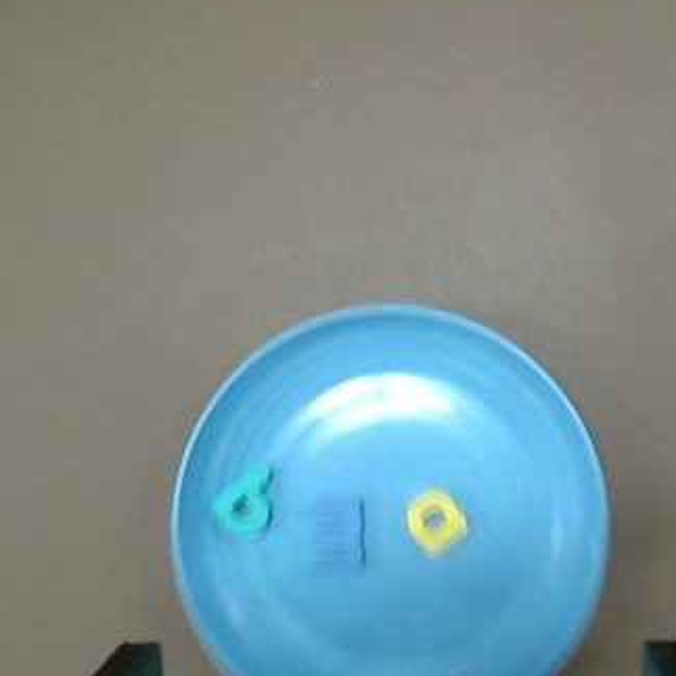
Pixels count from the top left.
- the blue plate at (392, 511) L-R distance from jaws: 2.0 cm left.
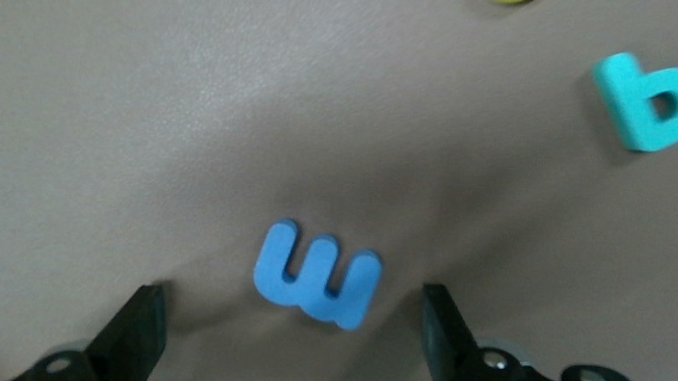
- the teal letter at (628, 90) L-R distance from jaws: 10.2 cm right.
